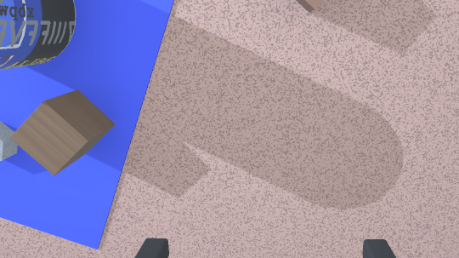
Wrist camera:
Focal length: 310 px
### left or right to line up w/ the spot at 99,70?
left

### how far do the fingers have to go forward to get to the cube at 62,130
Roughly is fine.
61 mm

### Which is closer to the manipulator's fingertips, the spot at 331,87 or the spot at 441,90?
the spot at 331,87

